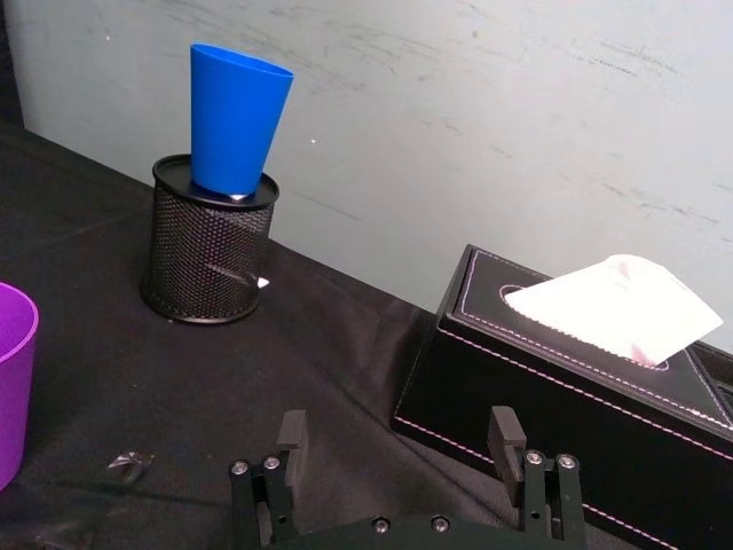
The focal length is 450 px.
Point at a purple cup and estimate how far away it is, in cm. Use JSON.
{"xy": [18, 312], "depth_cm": 18.5}
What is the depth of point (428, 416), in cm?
28.1
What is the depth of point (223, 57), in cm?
28.9
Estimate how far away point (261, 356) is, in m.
0.314
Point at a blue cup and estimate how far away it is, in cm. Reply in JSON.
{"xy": [241, 91], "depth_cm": 25.8}
